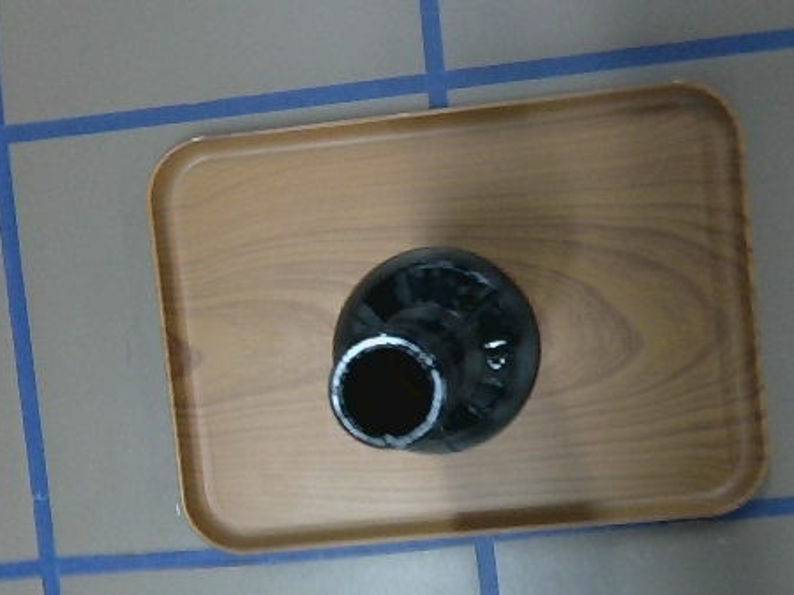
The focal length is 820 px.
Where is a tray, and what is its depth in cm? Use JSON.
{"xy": [607, 200], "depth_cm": 42.7}
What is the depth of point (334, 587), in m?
0.447
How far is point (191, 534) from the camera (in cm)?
44.9
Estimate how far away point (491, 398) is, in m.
0.288
